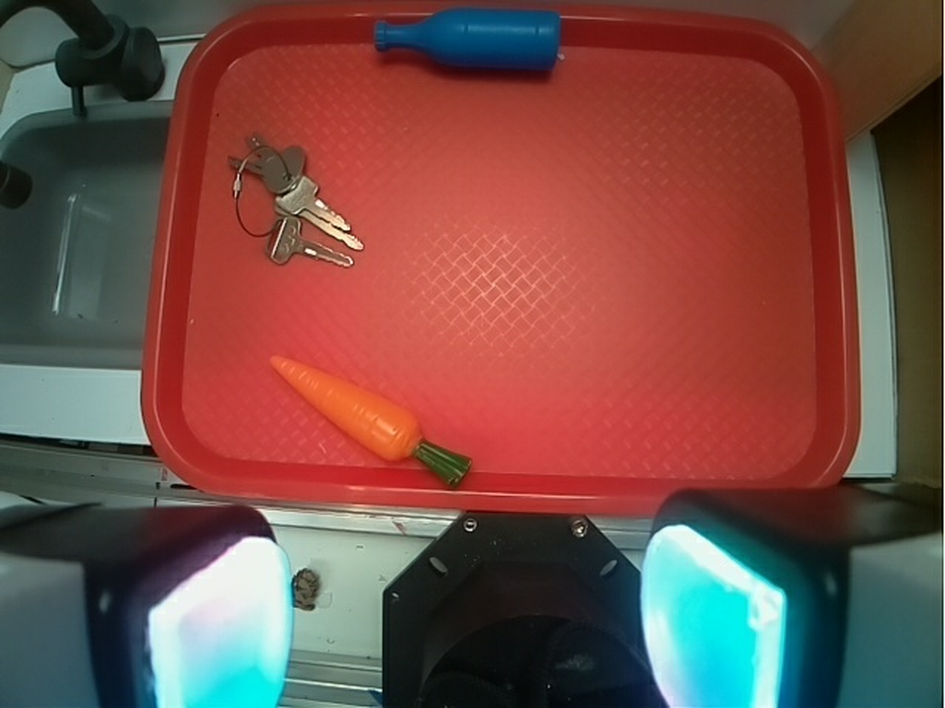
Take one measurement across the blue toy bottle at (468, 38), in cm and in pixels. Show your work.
True size ≈ 11.4 cm
Opposite edges: (374, 35), (559, 42)
Size in the image = √((559 - 374)² + (42 - 35)²) = 185 px
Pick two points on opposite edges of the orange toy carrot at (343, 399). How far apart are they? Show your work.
True size ≈ 12.9 cm
Opposite edges: (276, 355), (461, 478)
Size in the image = √((461 - 276)² + (478 - 355)²) = 222 px
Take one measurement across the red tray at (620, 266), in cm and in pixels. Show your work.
True size ≈ 41.6 cm
Opposite edges: (157, 244), (852, 267)
Size in the image = √((852 - 157)² + (267 - 244)²) = 695 px
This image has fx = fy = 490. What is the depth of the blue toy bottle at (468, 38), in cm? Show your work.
Distance = focal length · true size / size in the image = 490 · 11.4 / 185 = 30.2 cm
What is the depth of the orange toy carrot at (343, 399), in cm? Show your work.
Distance = focal length · true size / size in the image = 490 · 12.9 / 222 = 28.5 cm
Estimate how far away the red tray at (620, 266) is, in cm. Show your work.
Distance = focal length · true size / size in the image = 490 · 41.6 / 695 = 29.3 cm
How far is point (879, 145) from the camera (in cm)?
28.6
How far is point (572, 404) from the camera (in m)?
0.281
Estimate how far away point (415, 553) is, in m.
0.276
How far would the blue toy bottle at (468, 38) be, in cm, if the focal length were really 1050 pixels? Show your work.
Distance = focal length · true size / size in the image = 1050 · 11.4 / 185 = 64.7 cm
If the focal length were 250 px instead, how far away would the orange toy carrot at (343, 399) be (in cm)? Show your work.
Distance = focal length · true size / size in the image = 250 · 12.9 / 222 = 14.5 cm
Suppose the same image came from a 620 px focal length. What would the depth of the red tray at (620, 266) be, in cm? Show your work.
Distance = focal length · true size / size in the image = 620 · 41.6 / 695 = 37.1 cm
